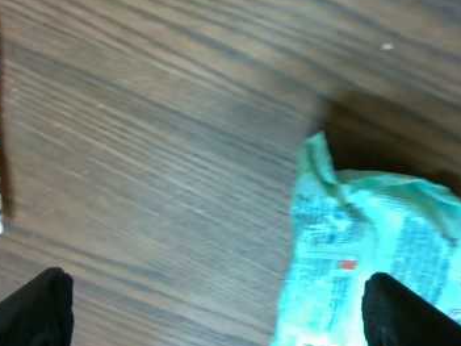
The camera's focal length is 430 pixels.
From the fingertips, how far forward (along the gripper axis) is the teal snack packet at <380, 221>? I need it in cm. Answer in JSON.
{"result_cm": 4.4}
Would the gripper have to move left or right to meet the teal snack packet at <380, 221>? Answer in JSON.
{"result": "right"}
